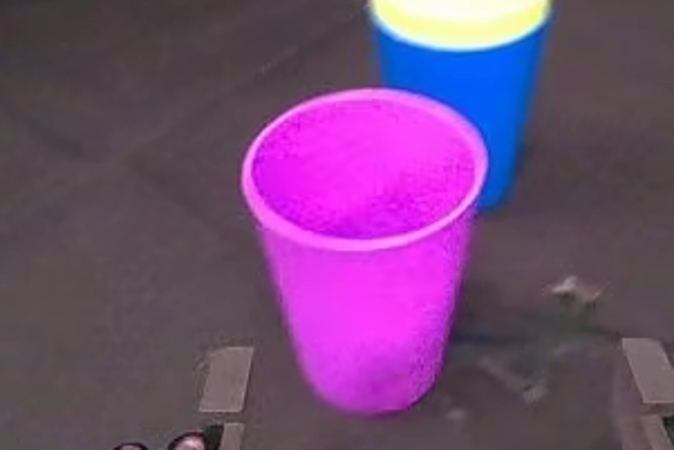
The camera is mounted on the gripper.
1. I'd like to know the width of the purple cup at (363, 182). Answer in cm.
5.6 centimeters
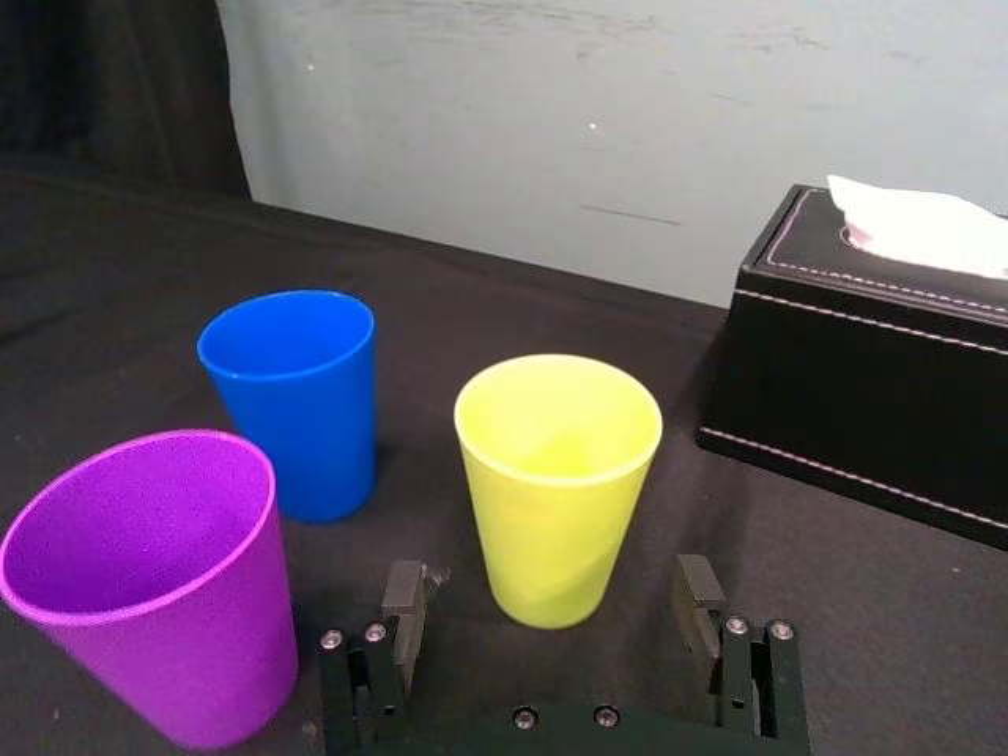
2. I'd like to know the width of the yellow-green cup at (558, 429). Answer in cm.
5.4 centimeters
